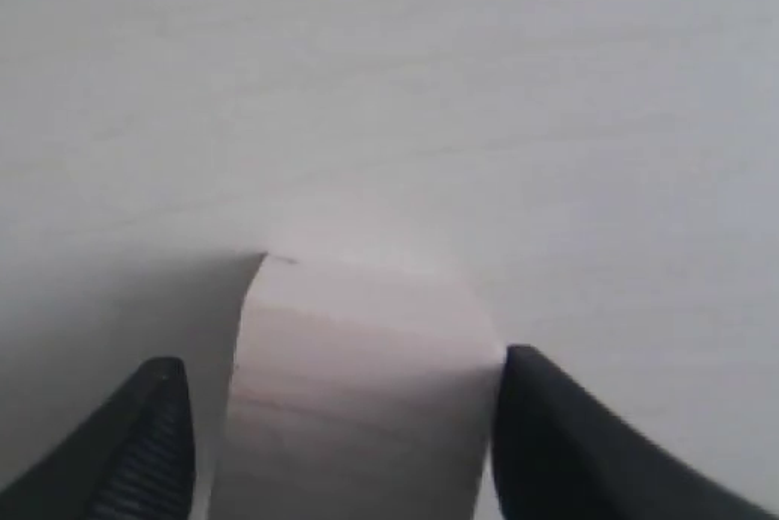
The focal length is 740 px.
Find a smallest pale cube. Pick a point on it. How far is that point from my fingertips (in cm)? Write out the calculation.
Where the fingertips would meet: pixel (338, 409), depth ≈ 12.0 cm
Smallest pale cube: pixel (363, 395), depth ≈ 11.2 cm
Forward = object depth − fingertip depth = 11.2 − 12.0 = -0.8 cm
Right of the fingertips ≈ 0.4 cm
Down from the fingertips ≈ -0.4 cm
Total distance = √(forward² + right² + down²) = √((-0.8)² + 0.4² + (-0.4)²) = 1.0 cm
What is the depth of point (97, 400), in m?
0.110
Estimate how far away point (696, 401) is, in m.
0.150
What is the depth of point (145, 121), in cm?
14.7
